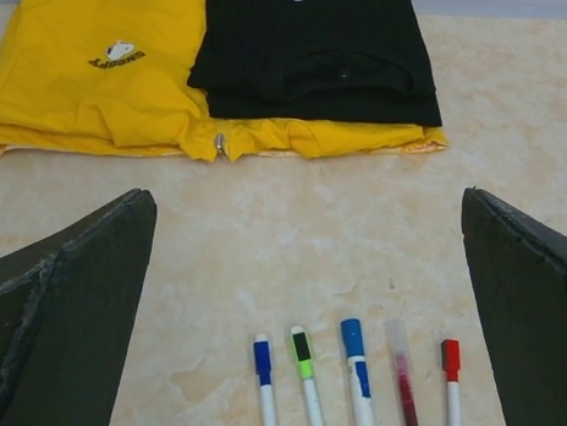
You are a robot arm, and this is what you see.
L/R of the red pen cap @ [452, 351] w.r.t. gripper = right
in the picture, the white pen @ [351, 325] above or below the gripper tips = below
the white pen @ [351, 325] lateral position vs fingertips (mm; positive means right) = 37
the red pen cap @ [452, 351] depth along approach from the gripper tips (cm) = 6.5
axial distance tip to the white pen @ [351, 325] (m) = 0.084
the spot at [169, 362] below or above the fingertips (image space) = below
